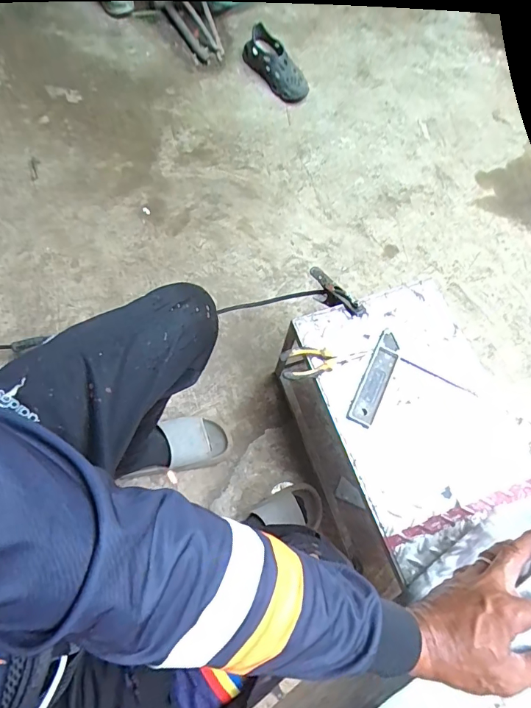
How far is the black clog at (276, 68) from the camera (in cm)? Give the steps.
Edge pixels: (250, 39), (305, 98)
Real span across the view: about 28.0 cm
Apparent span = sqrt((305 - 250)^2 + (98 - 39)^2) = 81 px
Focal length: about 410 px
Depth = focal length * real span / apparent span = 410 * 28.0 / 81 = 141.7 cm
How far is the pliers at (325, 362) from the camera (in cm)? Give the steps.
Edge pixels: (282, 355), (366, 355)
Real span across the view: about 14.5 cm
Apparent span = 366 - 282 = 84 px
Depth = focal length * real span / apparent span = 410 * 14.5 / 84 = 70.8 cm
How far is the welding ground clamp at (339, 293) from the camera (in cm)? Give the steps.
Edge pixels: (309, 269), (362, 316)
Real span across the view: about 13.7 cm
Apparent span = sqrt((362 - 309)^2 + (316 - 269)^2) = 71 px
Depth = focal length * real span / apparent span = 410 * 13.7 / 71 = 79.1 cm
